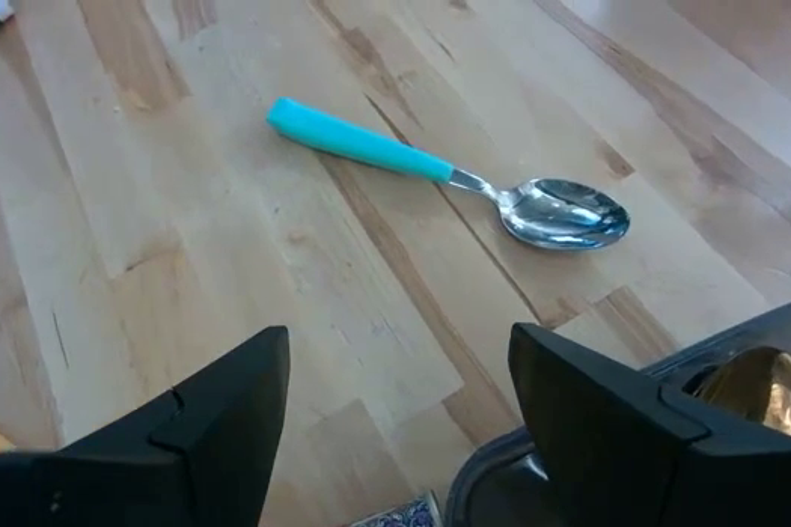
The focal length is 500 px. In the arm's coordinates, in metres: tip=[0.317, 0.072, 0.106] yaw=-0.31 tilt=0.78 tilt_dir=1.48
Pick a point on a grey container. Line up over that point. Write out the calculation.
Grey container: at (788, 332)
Where the gripper would land: (442, 411)
Error right in the image: about 0.102 m
Error up in the image: about 0.012 m
Image right, in the arm's axes = (cos(yaw), sin(yaw)) = (cos(-0.31), sin(-0.31)) = (0.952, -0.305)
Image up, in the arm's axes = (-sin(yaw), cos(yaw)) = (0.305, 0.952)
Move = error right * image right + error up * image up = 0.102 * (0.952, -0.305) + 0.012 * (0.305, 0.952) = (0.101, -0.020) m
Target = tip + move = (0.317, 0.072) + (0.101, -0.020) = (0.418, 0.052) m
Distance to move = sqrt(0.101^2 + (-0.020)^2) = 0.103 m
Lined up already (within 0.02 m)? 0.103 >= 0.02, so no
